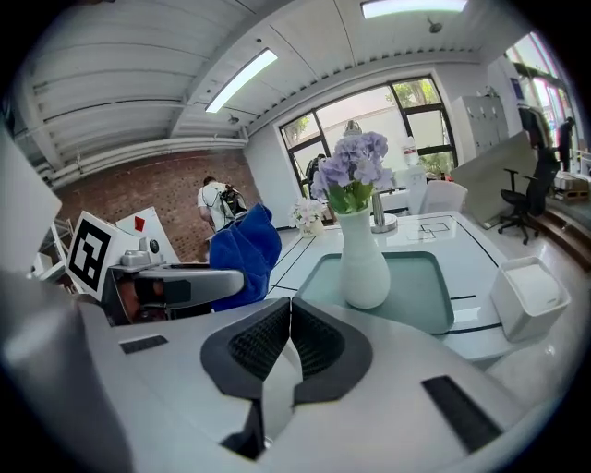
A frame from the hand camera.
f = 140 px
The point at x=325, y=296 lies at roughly 32.8 cm from the camera.
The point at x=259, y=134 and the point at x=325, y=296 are 393.7 cm apart.
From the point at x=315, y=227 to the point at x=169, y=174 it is 297.5 cm.
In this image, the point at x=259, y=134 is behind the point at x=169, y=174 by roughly 107.9 cm.
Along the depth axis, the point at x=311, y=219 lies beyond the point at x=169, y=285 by 54.2 cm.
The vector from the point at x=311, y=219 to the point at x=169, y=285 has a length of 58.3 cm.
